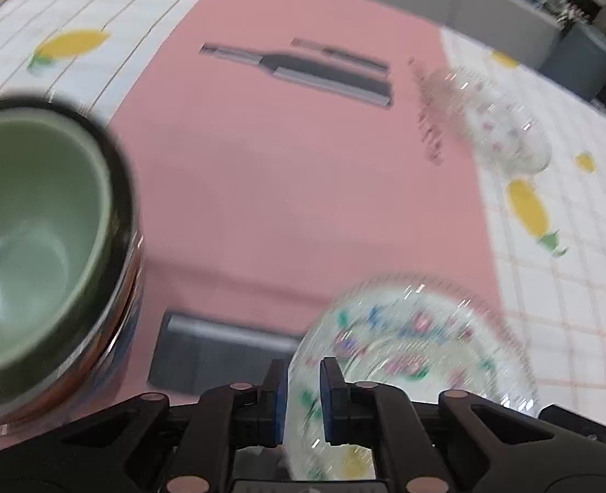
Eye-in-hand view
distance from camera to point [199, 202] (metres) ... 0.241
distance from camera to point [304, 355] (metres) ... 0.172
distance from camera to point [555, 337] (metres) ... 0.257
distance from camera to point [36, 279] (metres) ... 0.140
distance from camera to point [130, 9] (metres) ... 0.345
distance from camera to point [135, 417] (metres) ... 0.081
